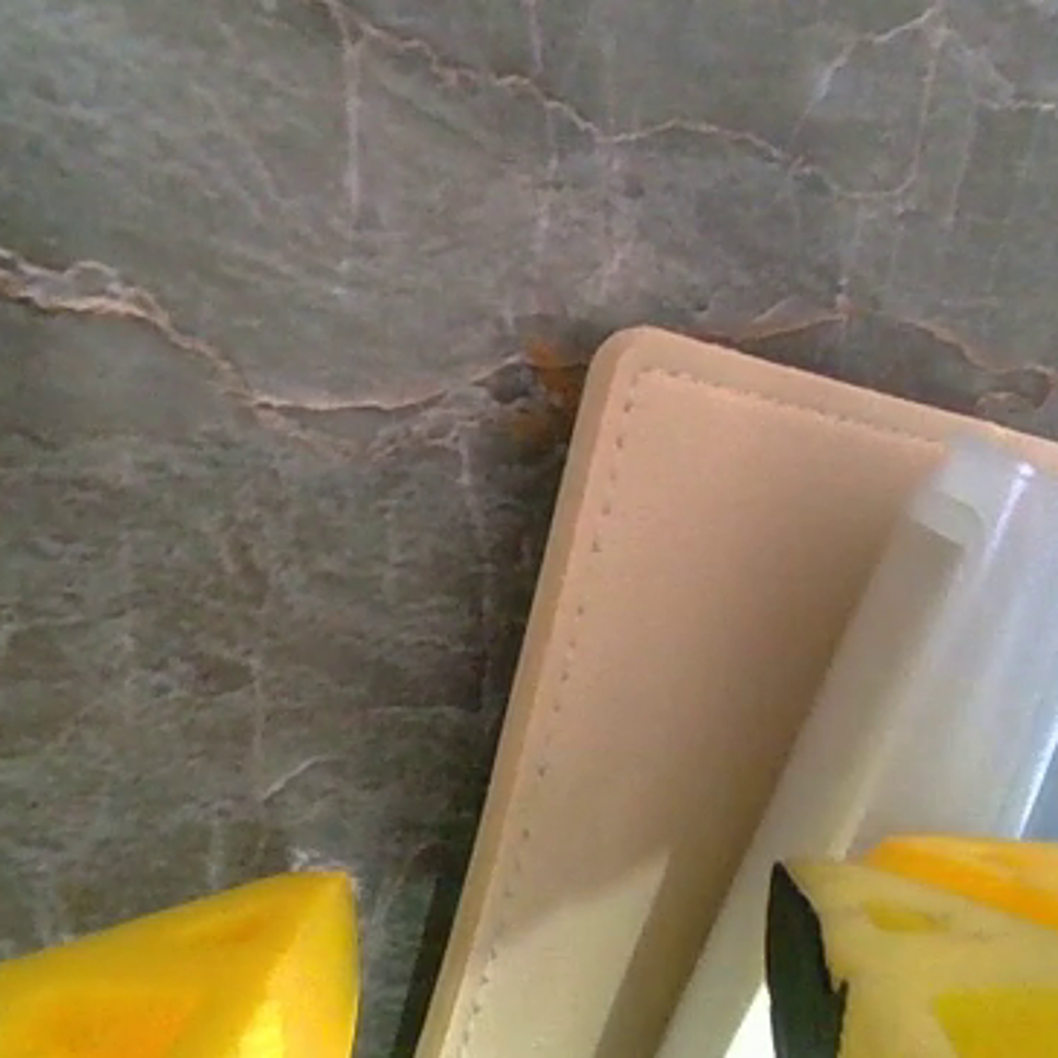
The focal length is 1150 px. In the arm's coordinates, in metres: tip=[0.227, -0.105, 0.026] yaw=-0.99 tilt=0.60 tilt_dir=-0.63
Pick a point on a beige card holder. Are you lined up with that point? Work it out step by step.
Beige card holder: at (739, 486)
Spot straight below the gripper: (469, 839)
Gap right in the image ≈ 0.029 m
Gap up in the image ≈ 0.030 m
Image right, in the arm's axes = (cos(yaw), sin(yaw)) = (cos(-0.99), sin(-0.99)) = (0.549, -0.836)
Image up, in the arm's axes = (-sin(yaw), cos(yaw)) = (0.836, 0.549)
Move = gap right × image right + gap up × image up = 0.029 × (0.549, -0.836) + 0.030 × (0.836, 0.549) = (0.041, -0.008) m
Goal = tip + move = (0.227, -0.105) + (0.041, -0.008) = (0.268, -0.113) m
Distance to move = √(0.041² + (-0.008)²) = 0.042 m
Lined up (within 0.02 m)? 0.042 ≥ 0.02, so no
